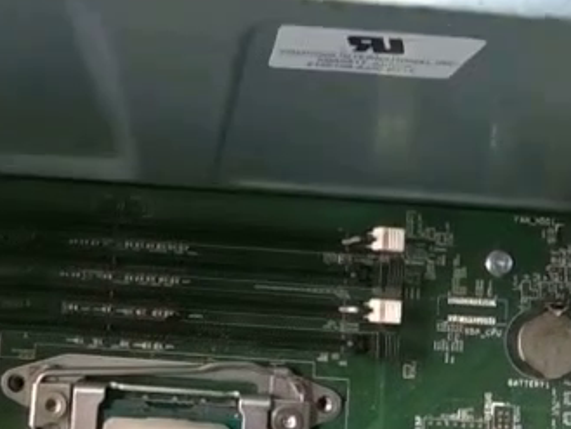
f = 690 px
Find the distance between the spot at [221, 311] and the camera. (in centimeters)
20.8 cm
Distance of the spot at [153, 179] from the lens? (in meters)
0.208 m
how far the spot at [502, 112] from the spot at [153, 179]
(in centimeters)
10.7 cm
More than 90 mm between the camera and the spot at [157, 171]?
yep
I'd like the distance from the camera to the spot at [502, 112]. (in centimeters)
13.8 cm
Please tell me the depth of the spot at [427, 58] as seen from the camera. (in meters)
0.112 m
